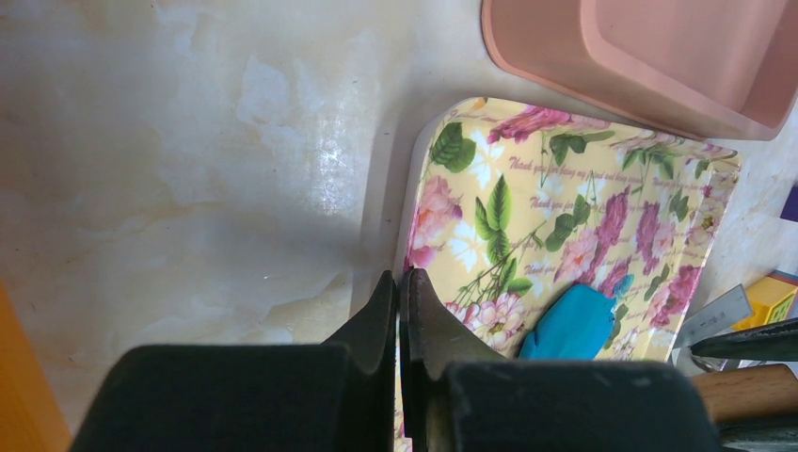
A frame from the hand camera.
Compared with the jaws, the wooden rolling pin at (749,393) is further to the right in the image.
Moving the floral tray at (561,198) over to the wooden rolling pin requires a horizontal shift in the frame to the right.
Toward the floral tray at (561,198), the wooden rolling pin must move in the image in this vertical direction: up.
